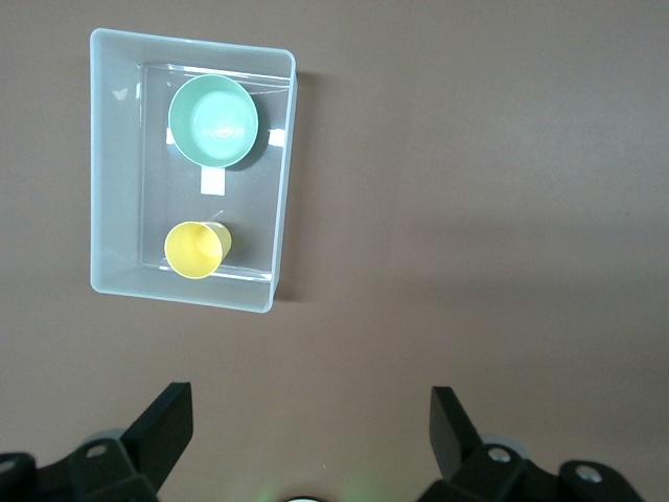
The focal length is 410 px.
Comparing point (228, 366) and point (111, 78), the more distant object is point (228, 366).
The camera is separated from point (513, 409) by 0.653 meters.
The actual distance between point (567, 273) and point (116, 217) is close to 0.660 meters.
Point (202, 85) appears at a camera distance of 0.550 meters.
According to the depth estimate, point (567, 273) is 0.608 meters from the camera.
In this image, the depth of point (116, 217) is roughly 0.558 meters.
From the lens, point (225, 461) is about 0.685 meters away.
